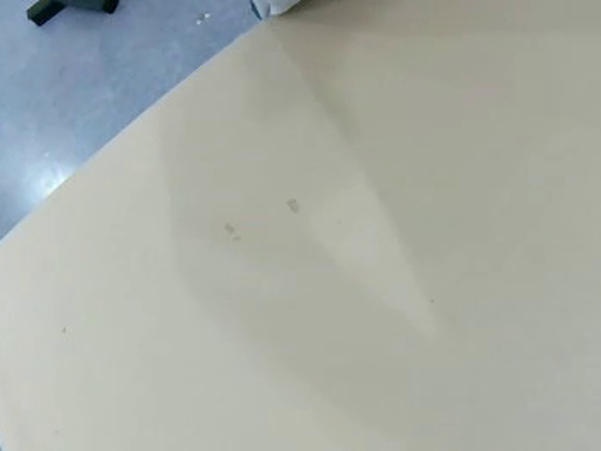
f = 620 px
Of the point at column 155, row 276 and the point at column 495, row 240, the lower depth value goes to the point at column 495, row 240.
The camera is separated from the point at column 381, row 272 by 460 millimetres.
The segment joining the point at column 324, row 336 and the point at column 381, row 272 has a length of 64 millimetres.
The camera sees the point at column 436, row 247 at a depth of 451 millimetres.
